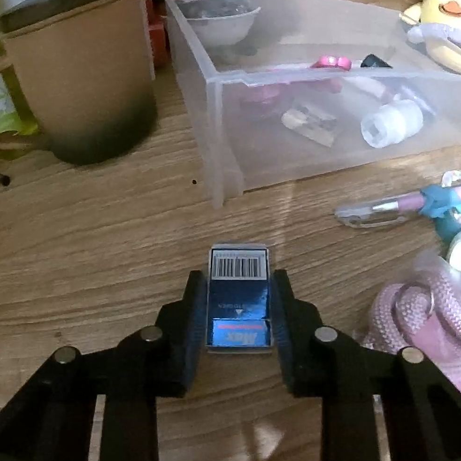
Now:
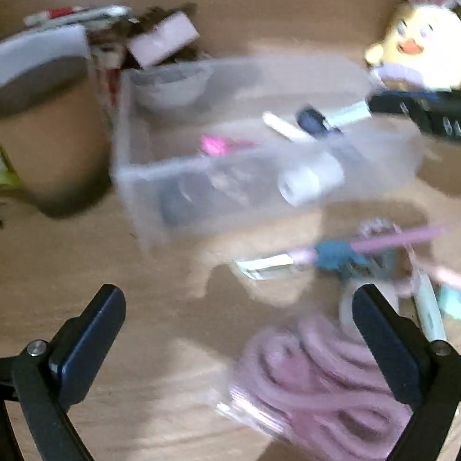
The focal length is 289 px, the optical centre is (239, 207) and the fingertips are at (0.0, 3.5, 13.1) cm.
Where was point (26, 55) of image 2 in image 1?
out of view
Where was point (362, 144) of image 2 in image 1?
[441, 86]
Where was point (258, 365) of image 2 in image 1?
[395, 328]
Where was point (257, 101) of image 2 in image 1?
[308, 47]
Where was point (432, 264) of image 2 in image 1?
out of view
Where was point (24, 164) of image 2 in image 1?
[44, 93]
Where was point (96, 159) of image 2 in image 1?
[137, 91]
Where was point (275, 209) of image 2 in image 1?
[361, 153]
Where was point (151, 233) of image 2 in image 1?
[225, 173]
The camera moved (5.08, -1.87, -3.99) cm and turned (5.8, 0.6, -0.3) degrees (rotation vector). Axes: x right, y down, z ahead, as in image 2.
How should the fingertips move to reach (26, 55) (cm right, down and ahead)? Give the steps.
Same point in image 1: out of view, so can't triangulate
Estimated depth: about 16.8 cm
Right of the camera: about -17.9 cm
Down from the camera: about -12.8 cm
Offset = (right, down, depth) - fingertips = (-17.9, -12.8, 16.8) - (0.0, 3.5, 13.1) = (-17.9, -16.3, 3.7) cm
Would the fingertips close on that exact spot? no
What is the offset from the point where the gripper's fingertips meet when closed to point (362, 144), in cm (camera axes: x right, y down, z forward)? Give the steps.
Same point in image 1: (441, 86)
Lens distortion: too large to triangulate
Estimated depth: about 18.5 cm
Right of the camera: about 8.6 cm
Down from the camera: about -4.4 cm
Offset = (right, down, depth) - fingertips = (8.6, -4.4, 18.5) - (0.0, 3.5, 13.1) = (8.6, -7.9, 5.4) cm
Would the fingertips close on that exact spot? no
